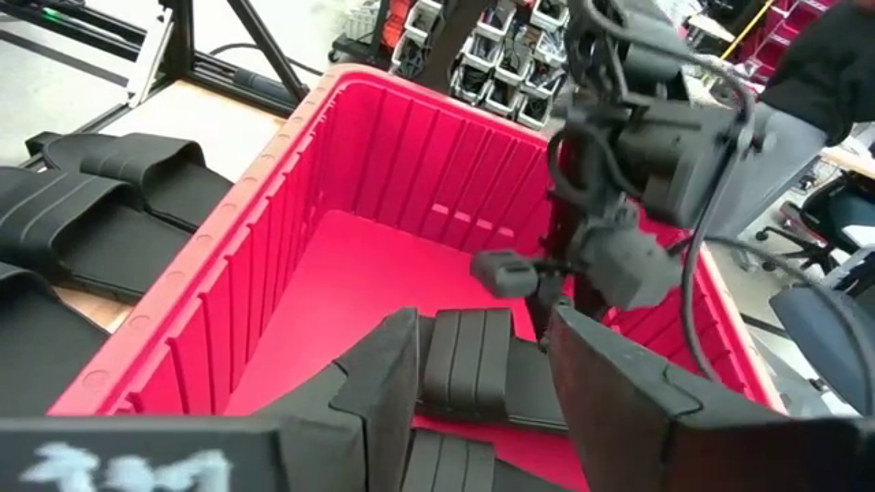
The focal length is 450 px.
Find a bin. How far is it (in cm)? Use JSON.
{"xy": [397, 182], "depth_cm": 58.1}
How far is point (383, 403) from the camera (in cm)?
6.8
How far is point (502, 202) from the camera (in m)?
0.59
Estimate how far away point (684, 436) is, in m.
0.06
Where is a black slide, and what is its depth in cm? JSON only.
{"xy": [487, 377], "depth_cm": 39.9}
